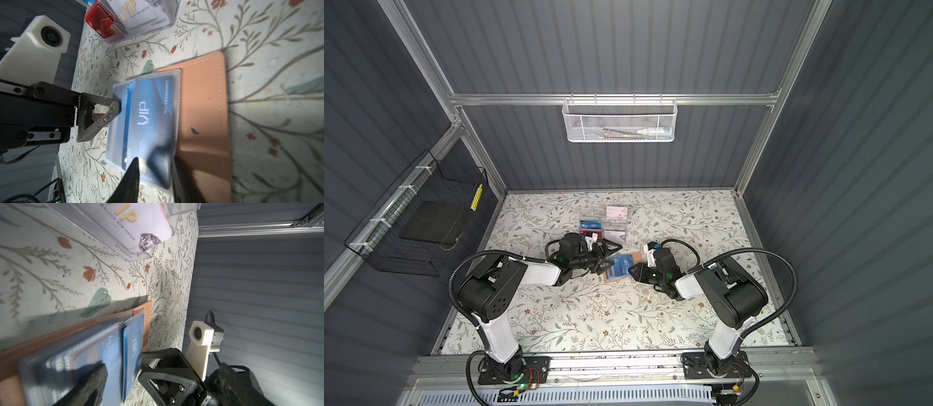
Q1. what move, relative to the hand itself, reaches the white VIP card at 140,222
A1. Left by 1.6 centimetres; up by 10.2 centimetres; forward by 4.7 centimetres

